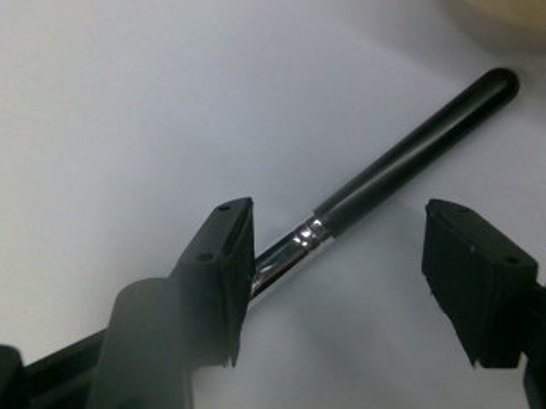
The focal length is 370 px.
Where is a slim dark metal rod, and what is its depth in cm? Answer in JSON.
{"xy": [492, 91], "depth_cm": 10.9}
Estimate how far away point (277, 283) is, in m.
0.123
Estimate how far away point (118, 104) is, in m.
0.143
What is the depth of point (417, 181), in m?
0.122
